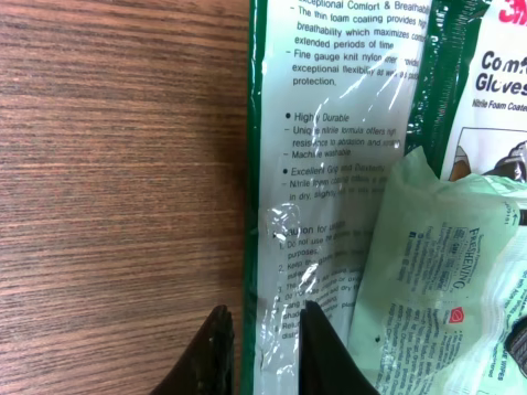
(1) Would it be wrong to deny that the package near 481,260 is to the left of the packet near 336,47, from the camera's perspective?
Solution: no
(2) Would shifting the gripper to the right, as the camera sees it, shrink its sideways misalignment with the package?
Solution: yes
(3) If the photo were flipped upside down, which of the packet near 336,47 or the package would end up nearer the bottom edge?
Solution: the packet
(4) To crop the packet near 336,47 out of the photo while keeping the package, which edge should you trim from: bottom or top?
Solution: top
